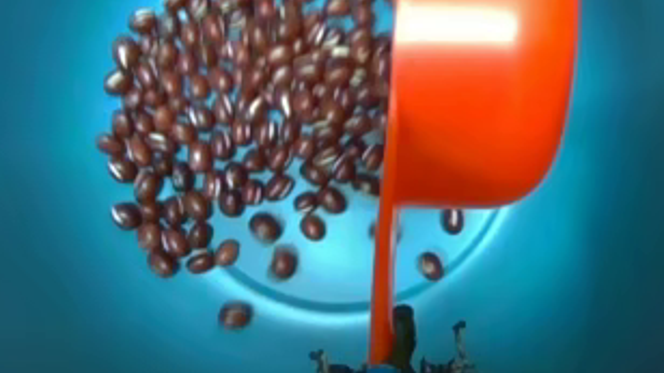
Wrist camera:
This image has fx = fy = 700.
### How far is pixel (24, 233) away from pixel (214, 98)? (in cm) Format: JSON
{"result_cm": 5.5}

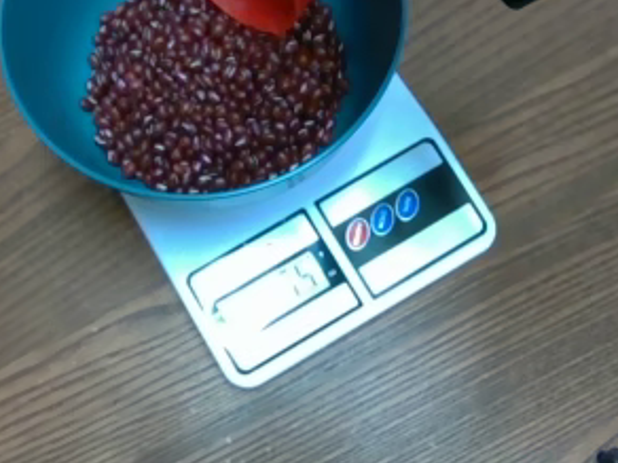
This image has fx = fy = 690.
### How far is pixel (528, 146) away from pixel (379, 352)? (in cm) Format: JSON
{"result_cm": 13.5}

